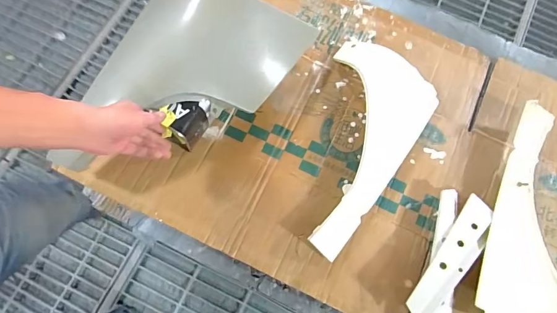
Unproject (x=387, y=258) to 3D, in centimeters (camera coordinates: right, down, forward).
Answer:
(18.9, 17.8, 64.4)

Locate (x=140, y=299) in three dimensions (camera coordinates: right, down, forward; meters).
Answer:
(-0.435, 0.451, 1.163)

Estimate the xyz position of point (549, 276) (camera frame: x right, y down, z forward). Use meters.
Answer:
(0.457, 0.203, 0.624)

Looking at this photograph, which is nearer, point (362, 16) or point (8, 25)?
point (362, 16)

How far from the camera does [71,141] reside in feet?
1.38

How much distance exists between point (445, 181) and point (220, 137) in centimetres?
42.7

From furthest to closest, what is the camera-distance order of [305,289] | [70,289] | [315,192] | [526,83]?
[70,289]
[526,83]
[315,192]
[305,289]

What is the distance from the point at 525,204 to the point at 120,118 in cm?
66.9

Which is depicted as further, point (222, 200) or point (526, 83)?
point (526, 83)

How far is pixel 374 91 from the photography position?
0.70m

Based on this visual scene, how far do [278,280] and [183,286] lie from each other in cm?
66.2

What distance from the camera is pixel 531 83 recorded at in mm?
739

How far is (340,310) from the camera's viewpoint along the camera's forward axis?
600 mm

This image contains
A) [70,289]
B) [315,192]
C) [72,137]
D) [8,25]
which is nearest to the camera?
[72,137]

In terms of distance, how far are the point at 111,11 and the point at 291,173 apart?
4.001 ft

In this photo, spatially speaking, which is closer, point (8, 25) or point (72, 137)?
point (72, 137)

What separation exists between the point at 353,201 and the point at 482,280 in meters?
0.24

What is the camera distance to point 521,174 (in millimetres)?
636

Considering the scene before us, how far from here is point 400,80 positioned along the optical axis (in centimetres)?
69.9

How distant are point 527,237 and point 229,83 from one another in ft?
1.90

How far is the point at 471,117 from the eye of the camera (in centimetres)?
73.0

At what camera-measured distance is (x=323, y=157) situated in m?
0.69

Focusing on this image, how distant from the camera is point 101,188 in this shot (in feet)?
2.08
